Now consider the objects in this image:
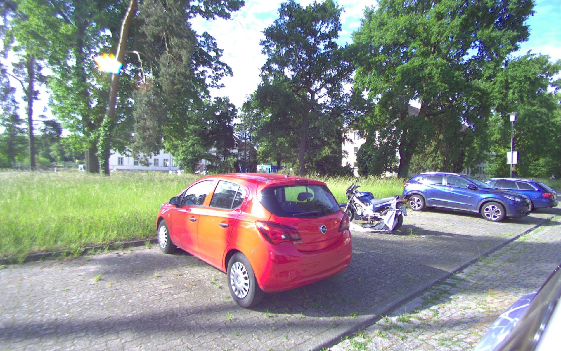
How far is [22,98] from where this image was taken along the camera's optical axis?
35472 millimetres

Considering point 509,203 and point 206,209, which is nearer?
point 206,209

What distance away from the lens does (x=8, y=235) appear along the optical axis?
5.03 m

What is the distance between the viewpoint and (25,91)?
33710mm

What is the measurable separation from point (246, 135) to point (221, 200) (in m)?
47.7

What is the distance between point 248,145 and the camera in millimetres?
50317

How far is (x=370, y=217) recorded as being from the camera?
788 cm

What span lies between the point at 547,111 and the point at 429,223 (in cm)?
5884

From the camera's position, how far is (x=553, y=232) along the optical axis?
324 inches

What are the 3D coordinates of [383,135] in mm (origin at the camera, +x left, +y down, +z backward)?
(-12052, -4021, -32886)

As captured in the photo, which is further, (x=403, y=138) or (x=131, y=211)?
(x=403, y=138)

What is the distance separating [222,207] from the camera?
3.90m

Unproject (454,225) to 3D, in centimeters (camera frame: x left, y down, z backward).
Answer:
(-532, 153, -868)

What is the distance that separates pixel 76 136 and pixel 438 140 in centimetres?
4769

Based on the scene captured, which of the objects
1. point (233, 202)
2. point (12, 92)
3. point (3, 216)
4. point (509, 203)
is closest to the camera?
point (233, 202)

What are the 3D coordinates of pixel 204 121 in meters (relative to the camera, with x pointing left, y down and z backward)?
(12.20, -8.31, -49.27)

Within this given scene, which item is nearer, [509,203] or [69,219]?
[69,219]

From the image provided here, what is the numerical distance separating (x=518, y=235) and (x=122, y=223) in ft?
31.5

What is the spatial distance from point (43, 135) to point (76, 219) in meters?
36.7

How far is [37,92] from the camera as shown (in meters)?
36.4

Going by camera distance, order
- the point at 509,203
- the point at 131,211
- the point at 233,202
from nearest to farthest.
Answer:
1. the point at 233,202
2. the point at 131,211
3. the point at 509,203

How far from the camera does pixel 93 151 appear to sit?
25.0m

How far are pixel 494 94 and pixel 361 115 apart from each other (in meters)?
11.4
